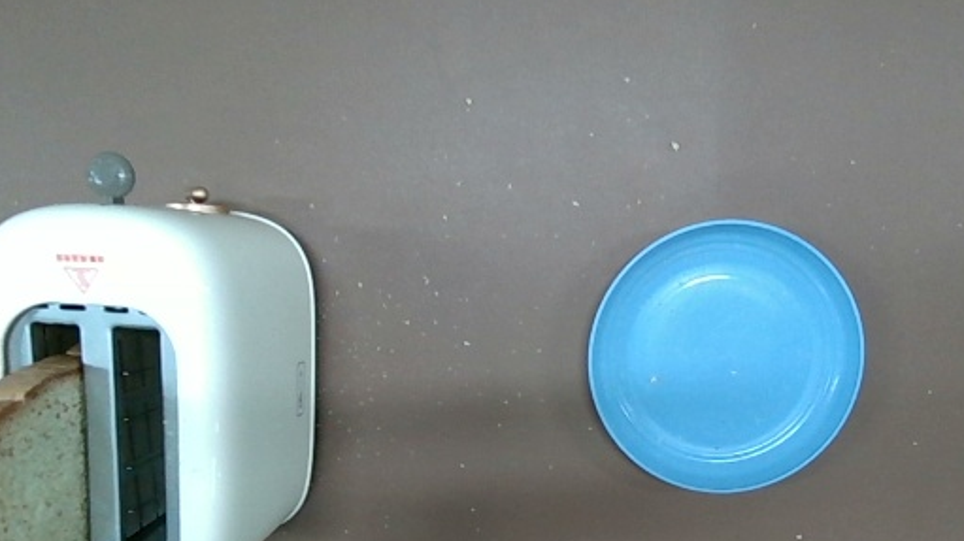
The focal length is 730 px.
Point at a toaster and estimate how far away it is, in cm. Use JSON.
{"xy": [183, 302], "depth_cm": 37.3}
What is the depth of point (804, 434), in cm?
54.2
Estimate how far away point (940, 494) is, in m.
0.570
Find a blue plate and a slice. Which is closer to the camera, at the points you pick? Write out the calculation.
Blue plate: at (729, 332), depth ≈ 53.7 cm
Slice: at (19, 434), depth ≈ 33.7 cm
Depths: 33.7 < 53.7
Answer: slice
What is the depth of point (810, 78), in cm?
51.5
